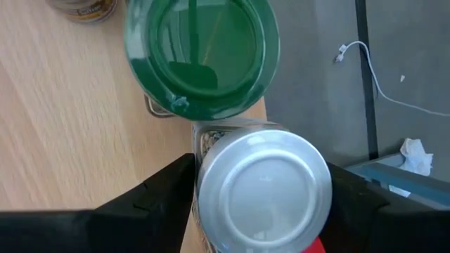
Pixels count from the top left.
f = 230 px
[INFO] side offset from the gripper to the green-lidded jar at (202, 43): Left 1.7cm
[INFO] Vertical direction from the tool axis to the green-lidded jar at (202, 43) in wrist view: Up
